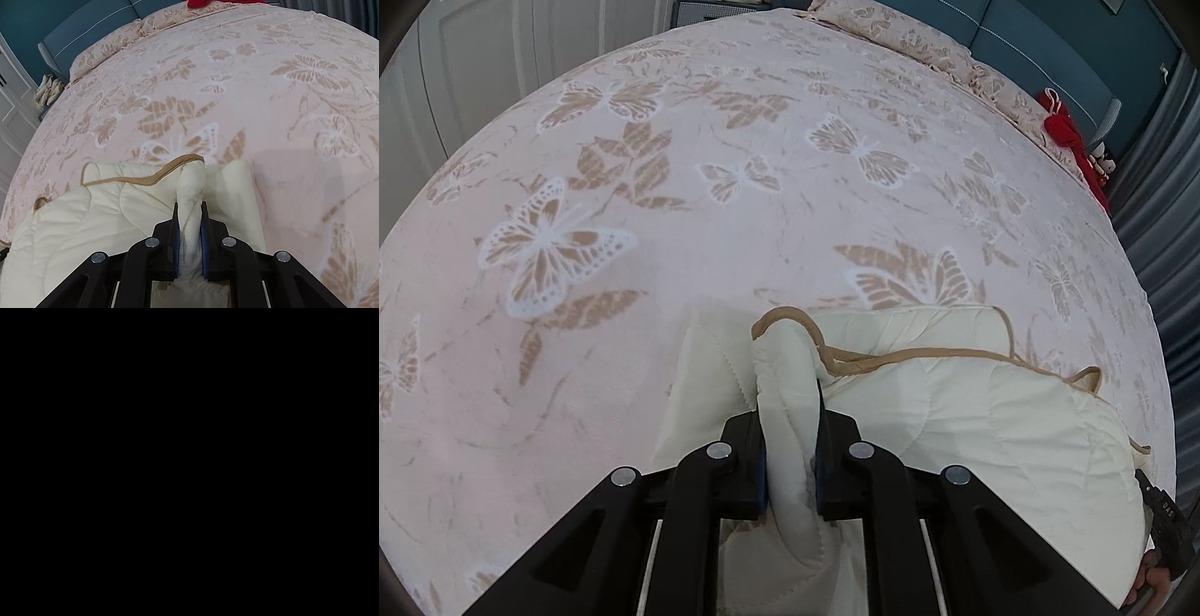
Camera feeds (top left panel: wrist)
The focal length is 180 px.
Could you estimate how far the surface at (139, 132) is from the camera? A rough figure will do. 0.26 m
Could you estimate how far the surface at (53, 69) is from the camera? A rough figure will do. 1.19 m
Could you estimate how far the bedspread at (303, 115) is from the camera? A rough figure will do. 0.17 m
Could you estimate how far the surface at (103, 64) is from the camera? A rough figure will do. 0.95 m
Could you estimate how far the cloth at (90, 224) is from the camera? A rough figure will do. 0.16 m
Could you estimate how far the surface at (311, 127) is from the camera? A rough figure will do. 0.16 m
